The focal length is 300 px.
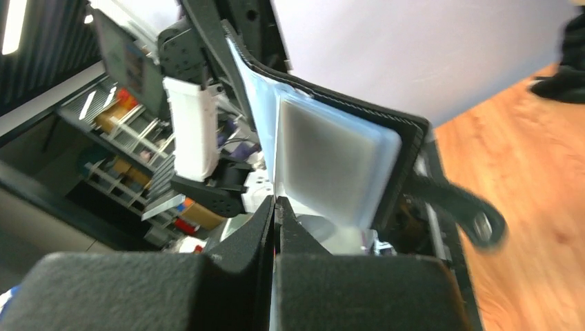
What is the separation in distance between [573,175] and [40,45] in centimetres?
464.3

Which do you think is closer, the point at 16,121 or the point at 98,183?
the point at 16,121

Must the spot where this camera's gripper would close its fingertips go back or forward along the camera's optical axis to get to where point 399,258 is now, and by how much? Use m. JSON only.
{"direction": "back", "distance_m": 0.116}

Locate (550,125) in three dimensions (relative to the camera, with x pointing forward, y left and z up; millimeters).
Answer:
(467, -415, 60)

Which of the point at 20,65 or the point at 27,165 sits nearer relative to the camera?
the point at 20,65

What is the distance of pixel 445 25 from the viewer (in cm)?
56.8

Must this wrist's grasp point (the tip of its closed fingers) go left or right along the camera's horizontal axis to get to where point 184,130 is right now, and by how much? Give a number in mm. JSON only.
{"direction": "left", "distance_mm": 142}

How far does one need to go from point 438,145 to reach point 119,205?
4561 millimetres

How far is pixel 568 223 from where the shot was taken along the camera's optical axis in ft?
1.203

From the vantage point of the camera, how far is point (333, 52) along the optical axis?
0.646 m

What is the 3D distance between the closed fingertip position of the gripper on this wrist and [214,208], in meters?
0.373

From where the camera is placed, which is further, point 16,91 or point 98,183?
point 98,183

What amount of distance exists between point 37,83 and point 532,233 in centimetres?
490.0

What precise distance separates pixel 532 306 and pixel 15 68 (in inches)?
181.21

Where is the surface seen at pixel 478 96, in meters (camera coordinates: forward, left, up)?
(0.636, -0.408, 0.146)

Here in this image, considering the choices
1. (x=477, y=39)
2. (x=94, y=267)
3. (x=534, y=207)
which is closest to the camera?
(x=94, y=267)

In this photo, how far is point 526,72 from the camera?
1.915 ft

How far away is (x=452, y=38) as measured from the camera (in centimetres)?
57.9

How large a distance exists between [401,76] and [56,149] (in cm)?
480.3

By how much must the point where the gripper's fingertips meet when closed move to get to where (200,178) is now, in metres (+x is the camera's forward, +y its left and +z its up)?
(0.321, 0.136, -0.003)

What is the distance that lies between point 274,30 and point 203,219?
4.329m

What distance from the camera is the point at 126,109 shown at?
423.6cm

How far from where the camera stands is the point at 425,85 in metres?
0.649

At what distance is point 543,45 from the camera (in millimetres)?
551

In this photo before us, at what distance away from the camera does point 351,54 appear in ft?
2.109

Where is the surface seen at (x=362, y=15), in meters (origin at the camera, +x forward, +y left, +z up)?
(0.588, -0.145, 0.296)

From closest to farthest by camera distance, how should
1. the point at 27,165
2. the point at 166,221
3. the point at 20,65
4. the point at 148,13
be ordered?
the point at 148,13, the point at 20,65, the point at 27,165, the point at 166,221
